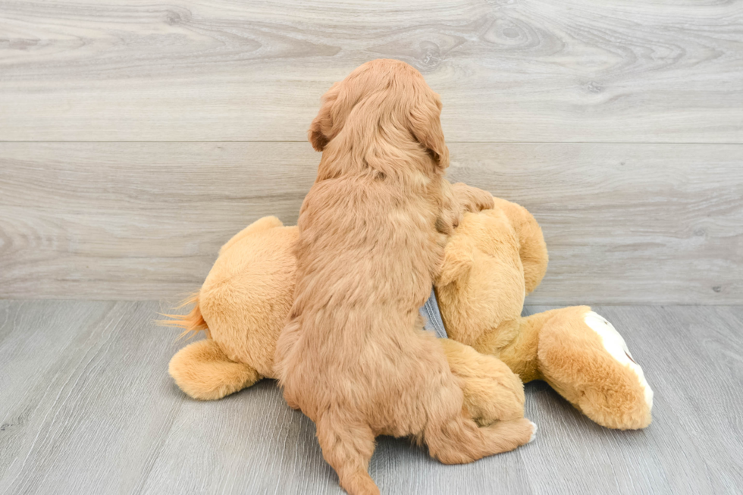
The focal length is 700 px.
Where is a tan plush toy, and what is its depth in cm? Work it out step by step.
Position in the image: (465, 312)
Opposite edges: (189, 301), (625, 346)
Span in pixels = sqrt((625 - 189)^2 + (346 - 301)^2) = 438 px
True span ≈ 41.0 cm
Depth = focal length * true span / span in pixels = 700 * 41.0 / 438 = 65.5 cm
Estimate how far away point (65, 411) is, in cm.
66.3
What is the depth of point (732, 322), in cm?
82.2
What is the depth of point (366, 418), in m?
0.565
